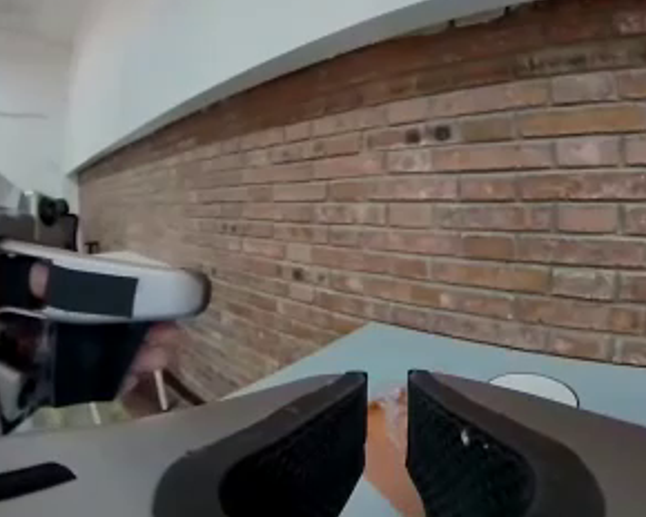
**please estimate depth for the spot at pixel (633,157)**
39.3 cm

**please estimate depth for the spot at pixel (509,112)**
52.5 cm

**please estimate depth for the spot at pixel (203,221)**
136.2 cm

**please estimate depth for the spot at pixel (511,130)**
53.0 cm

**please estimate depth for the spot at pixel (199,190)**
136.0 cm

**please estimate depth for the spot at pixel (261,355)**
120.0 cm

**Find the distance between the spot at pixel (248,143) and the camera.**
108.6 cm

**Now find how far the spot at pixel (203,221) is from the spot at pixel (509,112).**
118.5 cm

